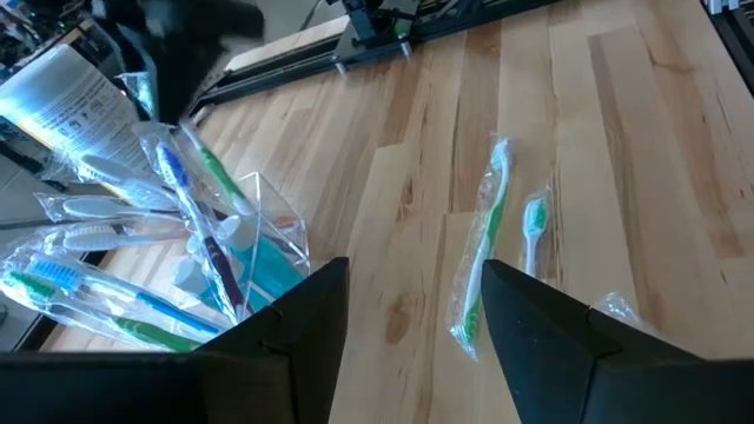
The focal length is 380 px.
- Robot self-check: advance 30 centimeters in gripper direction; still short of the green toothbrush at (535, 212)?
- No
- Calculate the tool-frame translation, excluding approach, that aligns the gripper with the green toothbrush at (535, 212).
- 10.2 centimeters right, 3.7 centimeters down
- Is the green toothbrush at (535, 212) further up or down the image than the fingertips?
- Up
